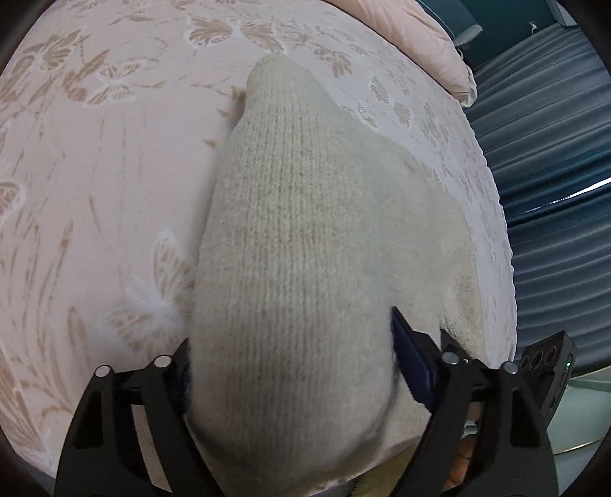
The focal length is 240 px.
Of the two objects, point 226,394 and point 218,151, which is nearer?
point 226,394

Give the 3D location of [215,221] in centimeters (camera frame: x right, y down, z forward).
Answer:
(-3.8, -1.1, 9.4)

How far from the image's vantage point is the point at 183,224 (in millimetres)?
128

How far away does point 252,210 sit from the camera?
89 millimetres

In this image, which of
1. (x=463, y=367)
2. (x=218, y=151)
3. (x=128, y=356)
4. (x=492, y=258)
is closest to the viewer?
(x=463, y=367)

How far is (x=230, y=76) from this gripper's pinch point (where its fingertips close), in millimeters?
215

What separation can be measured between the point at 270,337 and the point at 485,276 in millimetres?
533

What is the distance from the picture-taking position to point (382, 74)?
0.39 m

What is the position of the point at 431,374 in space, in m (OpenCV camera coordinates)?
(0.045, 0.045, 0.065)

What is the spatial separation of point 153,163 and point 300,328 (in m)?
0.14

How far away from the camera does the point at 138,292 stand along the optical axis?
4.10 inches

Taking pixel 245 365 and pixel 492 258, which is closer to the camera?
pixel 245 365

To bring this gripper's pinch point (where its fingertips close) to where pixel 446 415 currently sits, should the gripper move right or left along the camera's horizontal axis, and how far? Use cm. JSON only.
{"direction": "right", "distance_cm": 3.8}

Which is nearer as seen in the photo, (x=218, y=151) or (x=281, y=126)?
(x=281, y=126)

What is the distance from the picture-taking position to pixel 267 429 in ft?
0.21

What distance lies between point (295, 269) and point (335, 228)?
25mm

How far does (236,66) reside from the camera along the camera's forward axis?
18.0 centimetres

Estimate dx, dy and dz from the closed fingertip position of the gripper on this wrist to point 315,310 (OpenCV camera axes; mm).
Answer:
(4, -14, -52)

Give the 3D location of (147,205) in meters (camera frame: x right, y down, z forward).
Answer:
(-0.095, -0.026, 0.117)

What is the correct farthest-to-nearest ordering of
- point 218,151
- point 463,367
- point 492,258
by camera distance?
point 492,258 → point 218,151 → point 463,367

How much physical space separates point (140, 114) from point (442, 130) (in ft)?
2.21

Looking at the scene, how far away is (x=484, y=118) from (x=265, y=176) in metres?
1.95

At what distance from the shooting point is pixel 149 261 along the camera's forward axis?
112 mm

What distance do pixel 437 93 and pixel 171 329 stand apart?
1124 millimetres

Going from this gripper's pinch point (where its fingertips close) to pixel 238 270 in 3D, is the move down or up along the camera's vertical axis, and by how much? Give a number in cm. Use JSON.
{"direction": "up", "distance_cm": 2.7}

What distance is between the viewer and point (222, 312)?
7.7cm

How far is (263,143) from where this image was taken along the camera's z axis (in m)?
0.10
